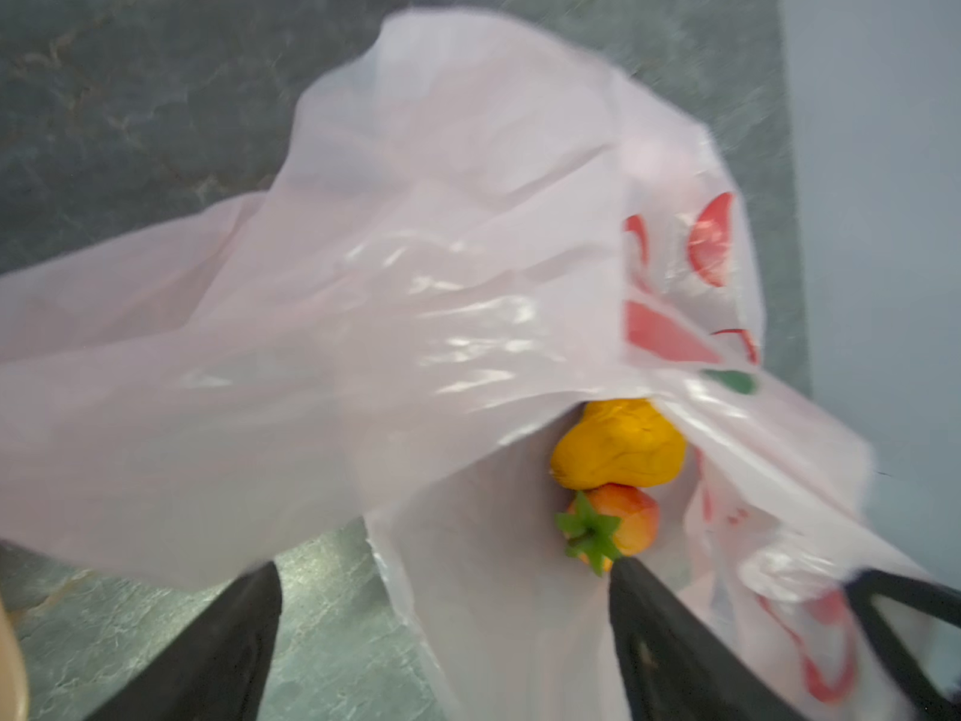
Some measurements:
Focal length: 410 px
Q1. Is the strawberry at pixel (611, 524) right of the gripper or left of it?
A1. Right.

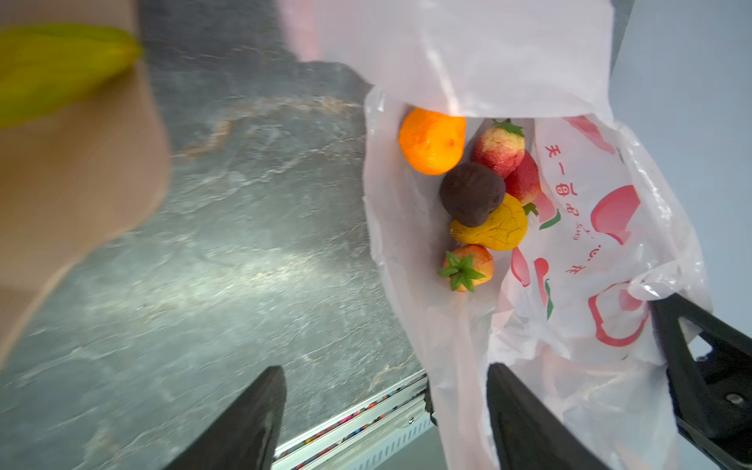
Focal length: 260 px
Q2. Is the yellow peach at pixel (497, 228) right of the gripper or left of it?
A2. Right.

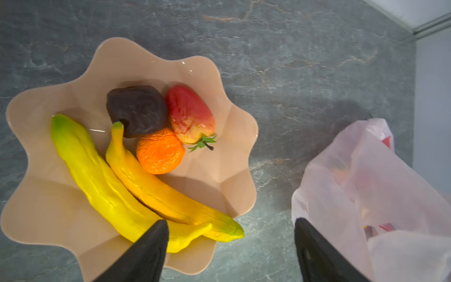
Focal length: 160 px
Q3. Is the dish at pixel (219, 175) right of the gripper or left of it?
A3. Left.

